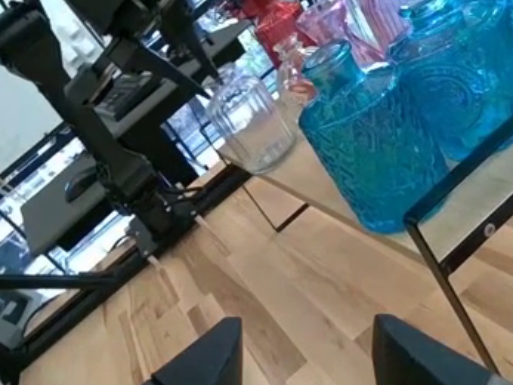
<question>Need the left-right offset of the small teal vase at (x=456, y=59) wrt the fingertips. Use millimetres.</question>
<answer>Close to 88 millimetres to the right.</answer>
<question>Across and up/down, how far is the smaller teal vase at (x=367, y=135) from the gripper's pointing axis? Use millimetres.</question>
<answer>Aligning the claw with the smaller teal vase at (x=367, y=135) in the gripper's frame takes 43 millimetres to the right and 25 millimetres up.</answer>
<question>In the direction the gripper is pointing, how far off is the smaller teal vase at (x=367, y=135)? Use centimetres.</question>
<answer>The smaller teal vase at (x=367, y=135) is 16.5 centimetres ahead.</answer>
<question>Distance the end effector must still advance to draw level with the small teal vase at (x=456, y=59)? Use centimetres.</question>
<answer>Roughly 17.0 centimetres ahead of the tips.</answer>
